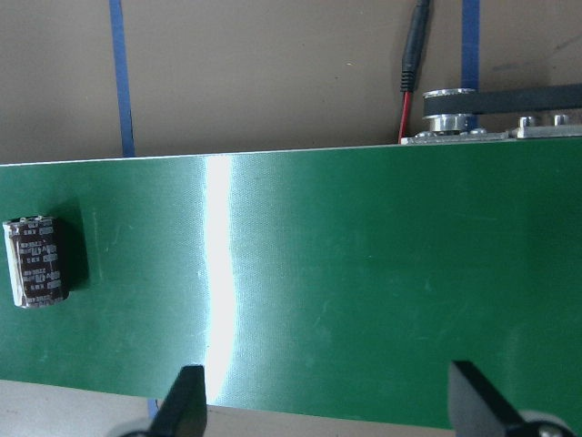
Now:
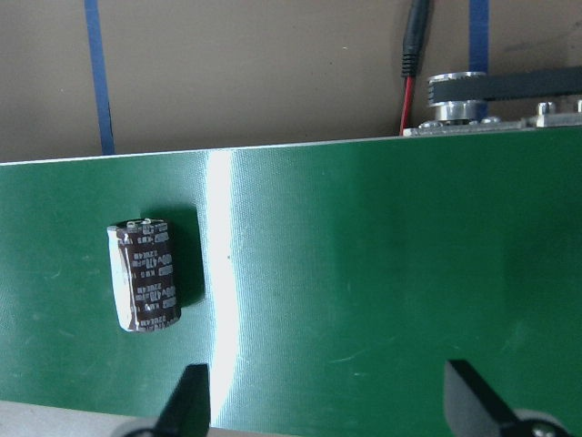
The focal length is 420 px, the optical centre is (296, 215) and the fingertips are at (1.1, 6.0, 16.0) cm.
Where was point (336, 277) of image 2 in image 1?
[333, 271]
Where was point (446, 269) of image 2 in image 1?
[440, 265]
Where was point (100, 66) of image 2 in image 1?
[123, 76]
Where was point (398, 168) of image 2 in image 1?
[395, 173]
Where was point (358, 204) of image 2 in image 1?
[356, 205]
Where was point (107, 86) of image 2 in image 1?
[130, 94]
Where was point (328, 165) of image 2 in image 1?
[331, 169]
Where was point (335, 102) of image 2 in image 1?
[339, 112]
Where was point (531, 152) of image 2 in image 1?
[514, 160]
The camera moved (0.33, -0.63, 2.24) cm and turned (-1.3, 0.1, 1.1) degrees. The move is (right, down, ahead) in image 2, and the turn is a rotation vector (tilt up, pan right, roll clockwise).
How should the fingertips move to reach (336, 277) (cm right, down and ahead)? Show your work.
In image 1: (333, 271)
Lens distortion: small, but the shift is too small to rely on once the turn is undone
Depth by eye ≈ 20.5 cm
Right of the camera = (x - centre x) * depth / focal length = (336 - 296) * 20.5 / 420 = 2.0 cm
Down from the camera = (y - centre y) * depth / focal length = (277 - 215) * 20.5 / 420 = 3.0 cm
From the fingertips = (right, down, depth) - fingertips = (2.0, 3.0, 20.5) - (1.1, 6.0, 16.0) = (0.9, -3.0, 4.5) cm
Is that point where the fingertips would close? no
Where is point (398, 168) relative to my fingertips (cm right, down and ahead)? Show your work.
In image 1: (395, 173)
Lens distortion: small
With the camera's turn undone = (395, 173) rotated by (1.3, -0.1, -1.1) degrees = (394, 161)
Shift in y = 161 - 168 = -7 px, too small to triangulate
Depth by eye ≈ 18.8 cm
Right of the camera = (x - centre x) * depth / focal length = (398 - 296) * 18.8 / 420 = 4.6 cm
Down from the camera = (y - centre y) * depth / focal length = (168 - 215) * 18.8 / 420 = -2.1 cm
From the fingertips = (right, down, depth) - fingertips = (4.6, -2.1, 18.8) - (1.1, 6.0, 16.0) = (3.5, -8.1, 2.8) cm
Is that point where the fingertips would close? no
